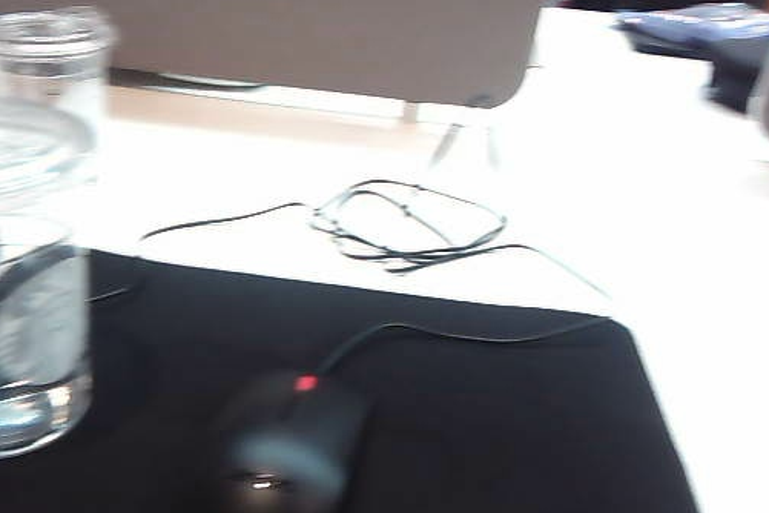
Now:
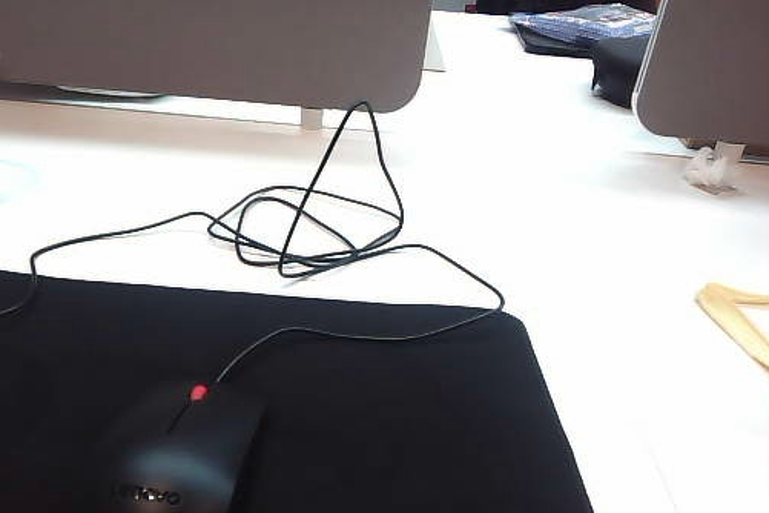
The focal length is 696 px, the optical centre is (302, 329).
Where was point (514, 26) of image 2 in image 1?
[623, 25]
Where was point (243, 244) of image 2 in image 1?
[343, 237]
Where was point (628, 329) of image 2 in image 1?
[750, 346]
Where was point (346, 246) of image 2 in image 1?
[448, 243]
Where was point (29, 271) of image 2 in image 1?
[135, 254]
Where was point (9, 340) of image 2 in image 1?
[120, 319]
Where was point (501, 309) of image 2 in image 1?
[611, 317]
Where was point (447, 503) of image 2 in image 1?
out of view
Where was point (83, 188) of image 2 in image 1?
[186, 174]
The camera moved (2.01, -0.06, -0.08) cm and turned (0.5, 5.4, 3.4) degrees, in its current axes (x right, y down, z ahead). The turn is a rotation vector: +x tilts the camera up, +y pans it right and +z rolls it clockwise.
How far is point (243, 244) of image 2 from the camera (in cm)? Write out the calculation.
Match in image 1: (343, 237)
Lens distortion: small
Corrected for the turn = (343, 237) rotated by (-0.5, -5.4, -3.4) degrees = (272, 243)
Parallax in x = 272 - 243 = 29 px
Pixels from centre = 272 - 302 = -30 px
Depth = (focal length * move right - pixels from centre * move ahead) / parallax = (696 * 2.01 - (-30) * (-0.08)) / 29 = (1398.96 - 2.4) / 29 = 1396.56 / 29 = 48.2 cm
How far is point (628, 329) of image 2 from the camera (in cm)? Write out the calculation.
Match in image 1: (750, 346)
Lens distortion: small
Corrected for the turn = (750, 346) rotated by (-0.5, -5.4, -3.4) degrees = (663, 328)
Parallax in x = 663 - 628 = 35 px
Pixels from centre = 663 - 302 = 361 px
Depth = (focal length * move right - pixels from centre * move ahead) / parallax = (696 * 2.01 - 361 * (-0.08)) / 35 = (1398.96 - (-28.88)) / 35 = 1427.84 / 35 = 40.8 cm
